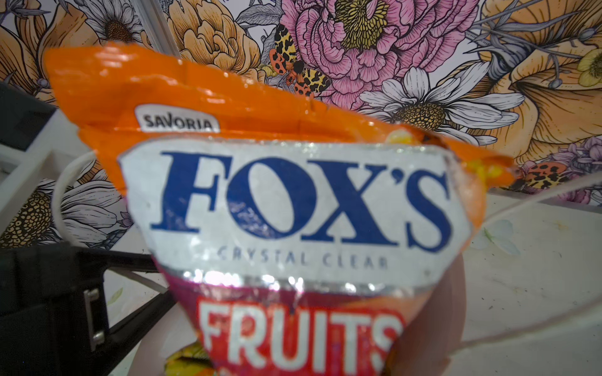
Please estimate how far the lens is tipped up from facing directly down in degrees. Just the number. 42
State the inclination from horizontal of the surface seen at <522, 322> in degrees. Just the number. 0
